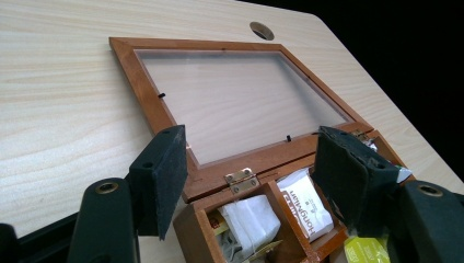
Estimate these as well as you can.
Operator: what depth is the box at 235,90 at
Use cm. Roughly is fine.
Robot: Looks like 30 cm.
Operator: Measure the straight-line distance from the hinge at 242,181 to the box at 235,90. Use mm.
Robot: approx 157 mm
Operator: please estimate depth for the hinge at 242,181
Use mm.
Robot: I'd say 171 mm.
